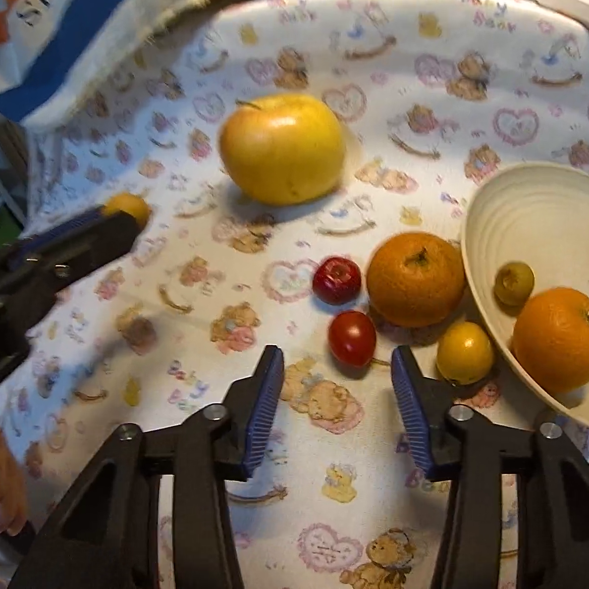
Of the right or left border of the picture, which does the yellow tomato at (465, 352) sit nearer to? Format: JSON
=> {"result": "right"}
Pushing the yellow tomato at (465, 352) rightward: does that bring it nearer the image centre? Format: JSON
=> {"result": "no"}
